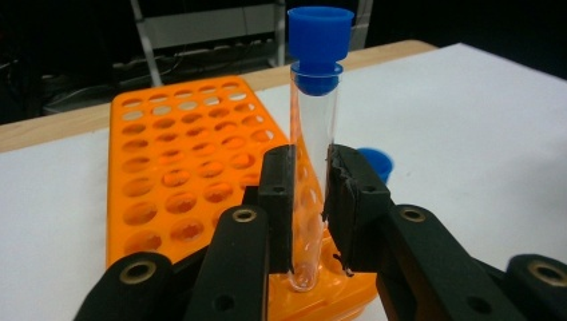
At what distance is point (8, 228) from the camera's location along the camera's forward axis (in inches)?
8.30

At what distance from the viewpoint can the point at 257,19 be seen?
5.429 ft

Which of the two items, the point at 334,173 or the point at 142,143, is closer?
the point at 334,173

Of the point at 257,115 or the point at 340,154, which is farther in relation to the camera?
the point at 257,115

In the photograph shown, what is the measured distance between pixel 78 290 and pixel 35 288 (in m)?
0.027

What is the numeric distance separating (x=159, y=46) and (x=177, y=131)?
1.503m

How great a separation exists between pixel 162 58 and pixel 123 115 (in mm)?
1916

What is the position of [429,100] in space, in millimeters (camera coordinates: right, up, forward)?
(186, 76, 367)

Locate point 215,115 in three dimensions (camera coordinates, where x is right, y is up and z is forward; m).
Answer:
(-0.058, 0.039, 0.249)

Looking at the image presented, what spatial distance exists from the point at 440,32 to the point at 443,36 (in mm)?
21

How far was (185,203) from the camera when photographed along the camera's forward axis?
0.172m

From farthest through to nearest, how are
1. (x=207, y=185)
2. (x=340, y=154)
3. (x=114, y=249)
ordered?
1. (x=207, y=185)
2. (x=114, y=249)
3. (x=340, y=154)

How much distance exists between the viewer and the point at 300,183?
81 millimetres

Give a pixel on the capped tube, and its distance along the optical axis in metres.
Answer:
(312, 166), 0.078 metres

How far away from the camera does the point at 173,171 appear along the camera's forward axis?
19.1 cm

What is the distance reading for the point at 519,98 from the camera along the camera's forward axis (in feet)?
1.239

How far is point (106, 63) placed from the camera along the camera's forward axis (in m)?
1.359

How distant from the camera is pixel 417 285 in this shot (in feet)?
0.179
